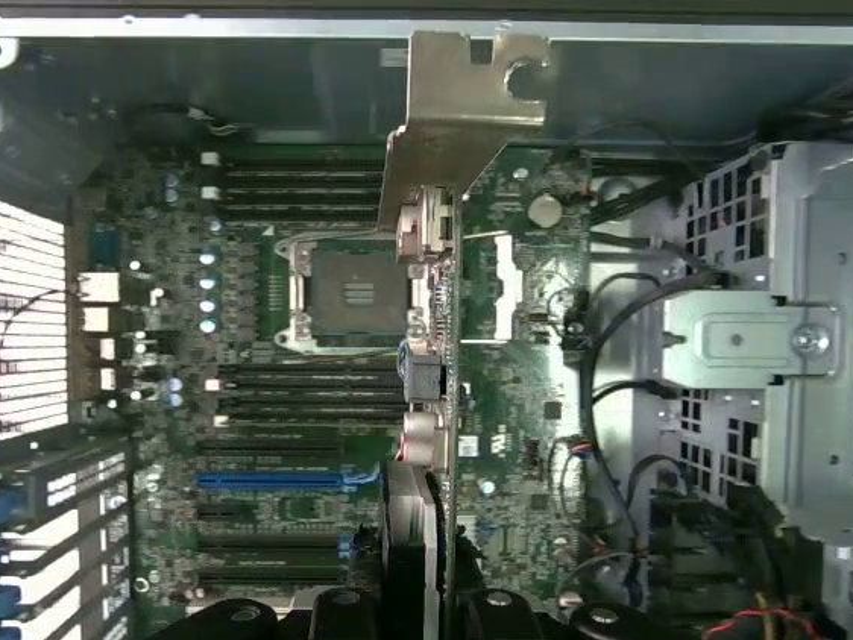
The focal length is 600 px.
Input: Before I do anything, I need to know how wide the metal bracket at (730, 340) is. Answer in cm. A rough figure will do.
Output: Around 5 cm across.
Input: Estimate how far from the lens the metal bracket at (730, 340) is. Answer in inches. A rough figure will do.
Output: 12 in or so.
